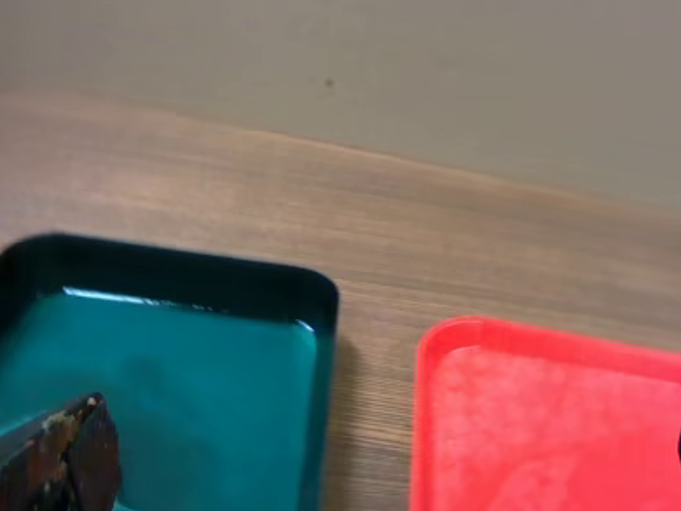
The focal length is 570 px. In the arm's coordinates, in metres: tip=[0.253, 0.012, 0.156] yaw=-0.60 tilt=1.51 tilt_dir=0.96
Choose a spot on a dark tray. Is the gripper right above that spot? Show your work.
Dark tray: at (156, 379)
Spot straight below the gripper: below the image
Error right in the image: about -0.097 m
Error up in the image: about 0.153 m
Image right, in the arm's axes = (cos(yaw), sin(yaw)) = (cos(-0.60), sin(-0.60)) = (0.825, -0.565)
Image up, in the arm's axes = (-sin(yaw), cos(yaw)) = (0.565, 0.825)
Move = error right * image right + error up * image up = -0.097 * (0.825, -0.565) + 0.153 * (0.565, 0.825) = (0.006, 0.181) m
Target = tip + move = (0.253, 0.012) + (0.006, 0.181) = (0.259, 0.193) m
Length of the move = sqrt(0.006^2 + 0.181^2) = 0.181 m
Lined up (within 0.02 m)? 0.181 >= 0.02, so no
